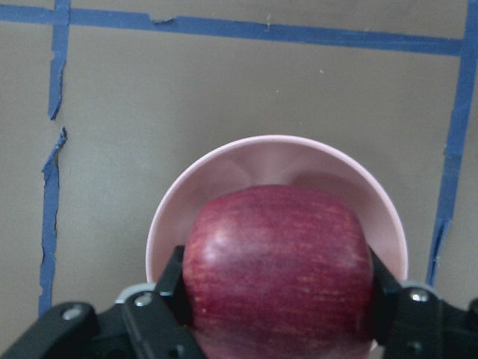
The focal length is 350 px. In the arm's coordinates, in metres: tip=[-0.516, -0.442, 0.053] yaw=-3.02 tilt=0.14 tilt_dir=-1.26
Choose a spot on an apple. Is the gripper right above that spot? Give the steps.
Apple: at (278, 273)
Spot straight below the gripper: (270, 263)
Gap right in the picture ≈ 0.002 m
Gap up in the picture ≈ 0.008 m (as if seen from straight overhead; perspective puts the point's pixel below the landing spot)
Picture right, in the arm's axes = (cos(yaw), sin(yaw)) = (cos(-3.02), sin(-3.02)) = (-0.993, -0.121)
Picture up, in the arm's axes = (-sin(yaw), cos(yaw)) = (0.121, -0.993)
Move = gap right × picture right + gap up × picture up = 0.002 × (-0.993, -0.121) + 0.008 × (0.121, -0.993) = (-0.001, -0.008) m
New position = tip + move = (-0.516, -0.442) + (-0.001, -0.008) = (-0.517, -0.450) m
Distance to move = √((-0.001)² + (-0.008)²) = 0.008 m
Lined up (within 0.02 m)? 0.008 < 0.02, so yes
